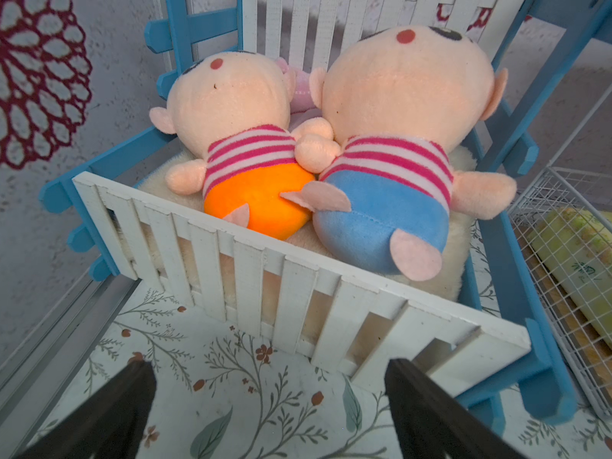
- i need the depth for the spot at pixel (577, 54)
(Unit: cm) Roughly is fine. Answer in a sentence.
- The z-distance from the camera to the spot at pixel (577, 54) is 16 centimetres.
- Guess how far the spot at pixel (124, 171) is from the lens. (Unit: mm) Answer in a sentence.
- Looking through the camera, the spot at pixel (124, 171) is about 206 millimetres away.
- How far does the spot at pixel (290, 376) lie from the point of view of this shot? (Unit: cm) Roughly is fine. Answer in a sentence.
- The spot at pixel (290, 376) is at a depth of 19 centimetres.
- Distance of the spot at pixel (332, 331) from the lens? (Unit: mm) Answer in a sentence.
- Seen from the camera, the spot at pixel (332, 331) lies at a depth of 161 millimetres.
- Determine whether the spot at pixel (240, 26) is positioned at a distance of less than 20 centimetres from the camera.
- No.
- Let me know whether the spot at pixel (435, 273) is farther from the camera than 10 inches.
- No.
